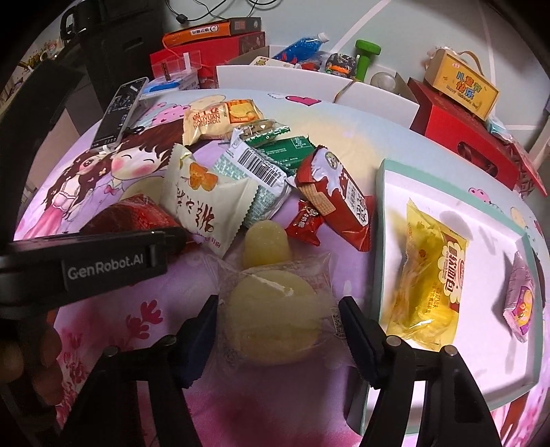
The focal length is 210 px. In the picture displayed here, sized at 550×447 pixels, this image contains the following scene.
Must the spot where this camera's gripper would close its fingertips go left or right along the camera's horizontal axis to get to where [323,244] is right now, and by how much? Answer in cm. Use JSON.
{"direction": "right", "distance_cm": 3.4}

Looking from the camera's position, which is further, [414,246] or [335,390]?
[414,246]

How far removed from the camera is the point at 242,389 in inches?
4.34

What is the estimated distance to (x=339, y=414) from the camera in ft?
0.333

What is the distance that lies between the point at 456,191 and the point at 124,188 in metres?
0.370

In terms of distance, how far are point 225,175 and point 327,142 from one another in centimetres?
14.4

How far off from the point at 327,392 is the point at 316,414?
0.69 inches

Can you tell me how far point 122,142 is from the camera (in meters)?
0.235

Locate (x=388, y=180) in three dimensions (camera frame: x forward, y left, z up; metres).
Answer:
(0.192, -0.115, 0.065)

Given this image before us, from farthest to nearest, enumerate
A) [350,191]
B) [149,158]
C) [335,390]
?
[149,158], [350,191], [335,390]

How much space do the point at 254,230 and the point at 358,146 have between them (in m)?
0.184

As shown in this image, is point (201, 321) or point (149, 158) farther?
point (149, 158)

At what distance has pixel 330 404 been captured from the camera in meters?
0.105

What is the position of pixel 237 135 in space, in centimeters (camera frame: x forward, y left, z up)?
(14.6, 3.1, 8.2)

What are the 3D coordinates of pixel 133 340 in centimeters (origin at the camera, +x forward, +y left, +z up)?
(11.9, 10.9, -7.4)

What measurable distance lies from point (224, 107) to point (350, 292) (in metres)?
0.230

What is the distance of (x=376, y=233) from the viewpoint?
0.524 ft

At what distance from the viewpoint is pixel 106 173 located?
195 millimetres

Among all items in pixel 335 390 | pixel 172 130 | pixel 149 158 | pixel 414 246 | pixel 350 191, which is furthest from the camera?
pixel 172 130

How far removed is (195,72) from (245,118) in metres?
0.396

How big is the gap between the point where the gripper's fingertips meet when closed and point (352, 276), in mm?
59

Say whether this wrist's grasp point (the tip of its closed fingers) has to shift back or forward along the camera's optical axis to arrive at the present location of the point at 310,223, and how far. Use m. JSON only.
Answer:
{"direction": "forward", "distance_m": 0.027}

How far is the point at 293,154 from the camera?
0.180 metres

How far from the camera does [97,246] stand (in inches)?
2.02

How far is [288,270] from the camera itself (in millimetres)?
120

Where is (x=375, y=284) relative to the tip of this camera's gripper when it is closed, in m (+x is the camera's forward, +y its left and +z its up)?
(0.009, -0.068, 0.007)
